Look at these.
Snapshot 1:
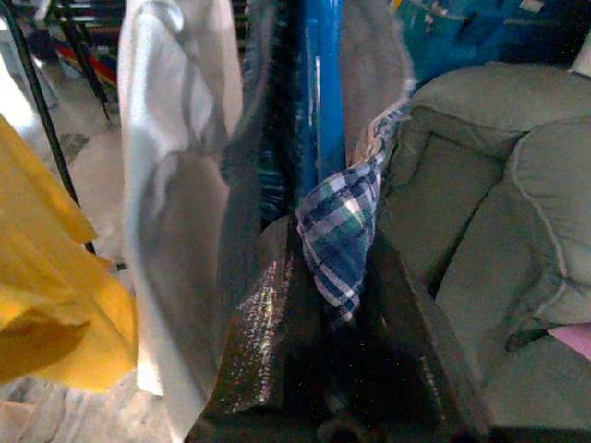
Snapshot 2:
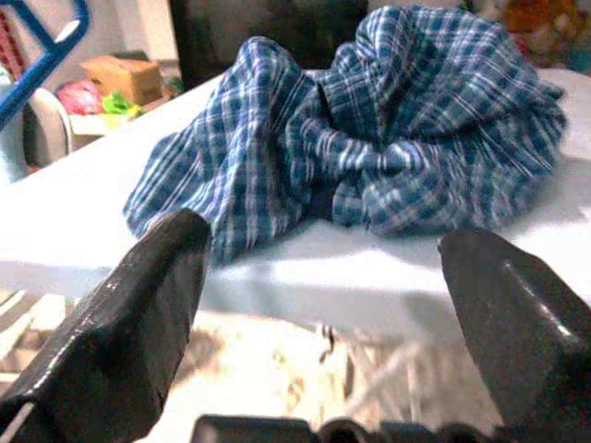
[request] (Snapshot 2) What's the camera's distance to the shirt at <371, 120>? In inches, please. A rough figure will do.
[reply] approx. 10 inches
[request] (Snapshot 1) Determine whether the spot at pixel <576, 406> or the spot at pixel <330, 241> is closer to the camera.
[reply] the spot at pixel <330, 241>
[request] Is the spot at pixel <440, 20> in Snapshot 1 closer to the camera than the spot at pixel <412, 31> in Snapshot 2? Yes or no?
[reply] no
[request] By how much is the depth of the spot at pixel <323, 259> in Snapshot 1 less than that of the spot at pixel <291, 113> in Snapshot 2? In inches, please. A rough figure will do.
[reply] 7 inches
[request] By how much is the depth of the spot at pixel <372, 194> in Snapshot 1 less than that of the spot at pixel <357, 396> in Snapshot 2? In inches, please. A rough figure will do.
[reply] 34 inches
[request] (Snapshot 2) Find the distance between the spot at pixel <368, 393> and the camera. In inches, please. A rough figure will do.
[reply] approx. 37 inches
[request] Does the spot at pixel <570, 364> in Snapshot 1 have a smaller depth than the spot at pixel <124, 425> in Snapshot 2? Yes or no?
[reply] no
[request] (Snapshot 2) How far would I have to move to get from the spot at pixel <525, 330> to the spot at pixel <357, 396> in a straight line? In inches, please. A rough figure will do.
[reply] approx. 38 inches
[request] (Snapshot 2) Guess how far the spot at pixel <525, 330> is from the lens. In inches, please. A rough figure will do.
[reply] approx. 3 inches
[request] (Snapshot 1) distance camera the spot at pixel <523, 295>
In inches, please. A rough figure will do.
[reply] approx. 21 inches
